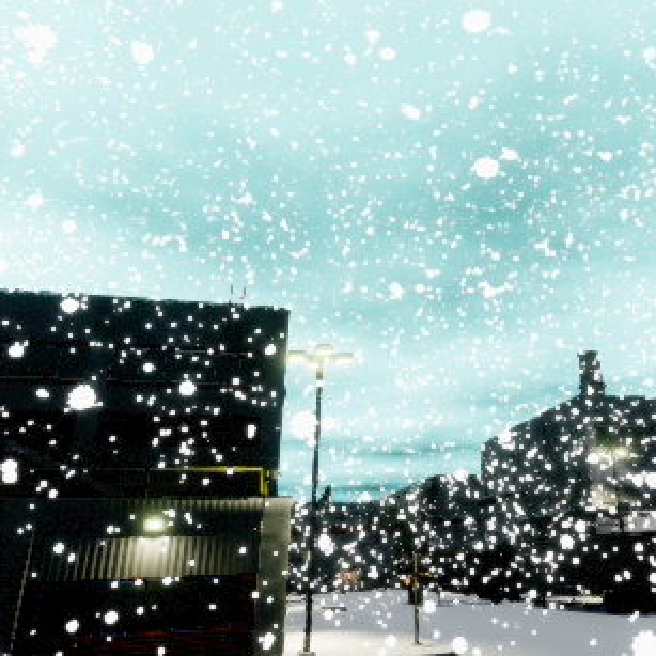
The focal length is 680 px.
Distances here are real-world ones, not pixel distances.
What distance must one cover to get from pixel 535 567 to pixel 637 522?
1141 centimetres

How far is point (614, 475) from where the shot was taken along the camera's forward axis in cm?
4937

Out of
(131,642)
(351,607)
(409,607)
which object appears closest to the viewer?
(131,642)

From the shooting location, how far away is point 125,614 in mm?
24711

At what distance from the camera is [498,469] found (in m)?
73.0

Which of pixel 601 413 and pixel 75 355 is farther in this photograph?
pixel 601 413

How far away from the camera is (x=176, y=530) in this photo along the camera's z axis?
25.5 m

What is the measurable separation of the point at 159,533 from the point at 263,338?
12765 millimetres

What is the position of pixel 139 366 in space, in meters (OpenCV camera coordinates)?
(-8.54, 1.59, 35.23)

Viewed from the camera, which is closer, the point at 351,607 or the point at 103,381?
the point at 103,381

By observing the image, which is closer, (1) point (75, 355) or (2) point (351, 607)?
(1) point (75, 355)

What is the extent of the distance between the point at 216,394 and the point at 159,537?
1047 centimetres

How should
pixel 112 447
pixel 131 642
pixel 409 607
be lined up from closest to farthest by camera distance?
pixel 131 642 < pixel 112 447 < pixel 409 607

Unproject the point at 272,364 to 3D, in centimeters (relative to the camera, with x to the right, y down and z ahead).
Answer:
(-245, 163, 3568)

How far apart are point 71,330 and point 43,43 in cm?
3291

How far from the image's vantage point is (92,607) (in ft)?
80.9

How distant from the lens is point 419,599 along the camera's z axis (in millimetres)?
24973

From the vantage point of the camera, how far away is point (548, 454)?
61059 mm

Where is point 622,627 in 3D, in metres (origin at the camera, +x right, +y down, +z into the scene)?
(13.12, 13.09, 29.94)

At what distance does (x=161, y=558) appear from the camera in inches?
992

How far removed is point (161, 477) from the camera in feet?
111

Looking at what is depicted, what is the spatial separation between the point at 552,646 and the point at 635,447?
34.2 metres

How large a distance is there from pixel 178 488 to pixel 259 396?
5.32 metres
